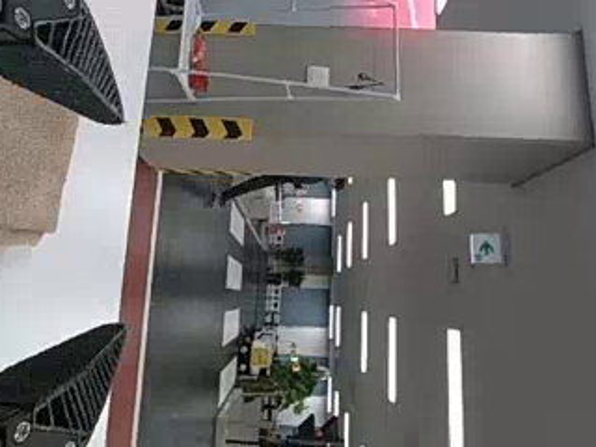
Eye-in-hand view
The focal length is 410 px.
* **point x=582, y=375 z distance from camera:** 2.32 m
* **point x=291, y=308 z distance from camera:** 14.63 m
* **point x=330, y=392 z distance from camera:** 12.67 m
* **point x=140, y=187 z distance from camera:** 2.73 m
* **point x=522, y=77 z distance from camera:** 2.34 m
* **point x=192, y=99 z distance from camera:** 2.19 m
